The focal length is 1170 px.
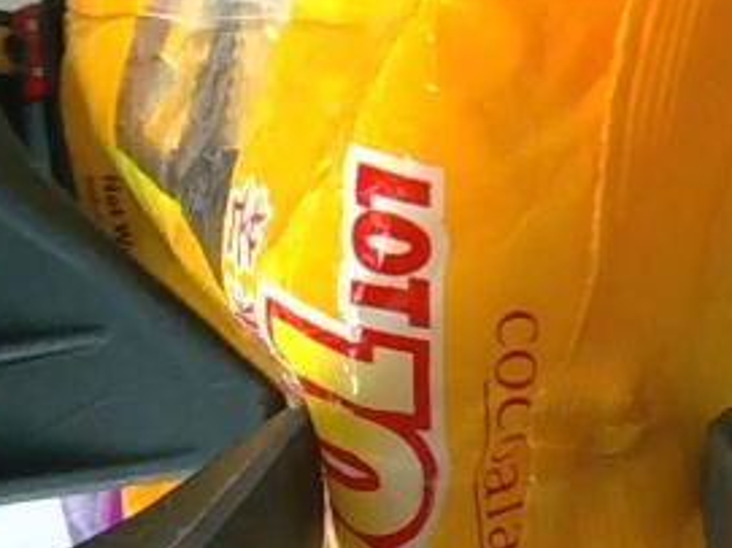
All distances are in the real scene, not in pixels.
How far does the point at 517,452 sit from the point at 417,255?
24 millimetres

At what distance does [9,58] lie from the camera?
24.3 cm

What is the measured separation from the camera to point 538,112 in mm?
120

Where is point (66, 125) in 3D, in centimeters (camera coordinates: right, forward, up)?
(-5.6, 23.0, 2.8)

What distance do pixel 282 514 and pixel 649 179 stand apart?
0.173 ft

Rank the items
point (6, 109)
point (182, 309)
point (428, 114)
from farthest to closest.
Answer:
point (6, 109) > point (182, 309) > point (428, 114)

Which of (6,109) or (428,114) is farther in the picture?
(6,109)

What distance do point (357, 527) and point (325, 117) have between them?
0.048 m

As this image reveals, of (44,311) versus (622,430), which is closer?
(622,430)

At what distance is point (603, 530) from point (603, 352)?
0.070 ft

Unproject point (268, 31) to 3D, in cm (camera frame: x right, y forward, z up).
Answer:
(-1.2, 15.8, 3.2)

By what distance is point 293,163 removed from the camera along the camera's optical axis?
5.67 inches

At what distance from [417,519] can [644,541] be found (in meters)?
0.027

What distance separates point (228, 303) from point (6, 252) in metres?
0.050

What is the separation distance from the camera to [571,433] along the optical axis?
0.127 meters

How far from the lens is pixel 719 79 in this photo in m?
0.127

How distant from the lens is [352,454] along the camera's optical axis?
0.435 feet

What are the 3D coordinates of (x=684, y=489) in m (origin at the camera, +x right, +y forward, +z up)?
(0.038, 0.135, -0.026)

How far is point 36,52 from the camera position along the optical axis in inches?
9.47

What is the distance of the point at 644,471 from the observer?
132 mm

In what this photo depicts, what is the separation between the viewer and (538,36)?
0.120m

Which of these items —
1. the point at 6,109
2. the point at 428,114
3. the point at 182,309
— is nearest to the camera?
the point at 428,114
